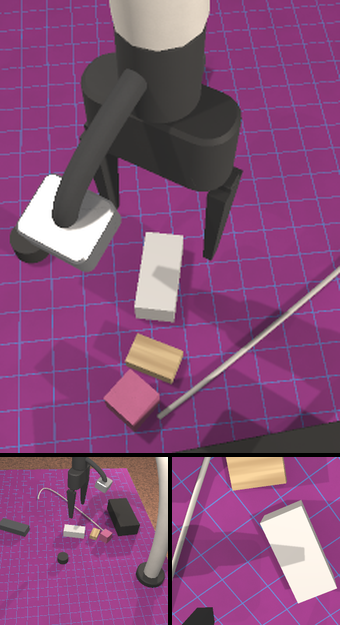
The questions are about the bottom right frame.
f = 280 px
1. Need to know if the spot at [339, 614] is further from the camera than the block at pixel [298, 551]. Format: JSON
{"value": true}
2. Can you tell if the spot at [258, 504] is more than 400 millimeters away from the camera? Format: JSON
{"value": false}
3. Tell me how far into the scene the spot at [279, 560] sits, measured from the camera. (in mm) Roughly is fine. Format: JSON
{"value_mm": 227}
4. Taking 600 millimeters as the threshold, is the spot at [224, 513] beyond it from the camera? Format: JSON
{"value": false}
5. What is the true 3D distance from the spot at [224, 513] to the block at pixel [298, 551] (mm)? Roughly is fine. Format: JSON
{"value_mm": 75}
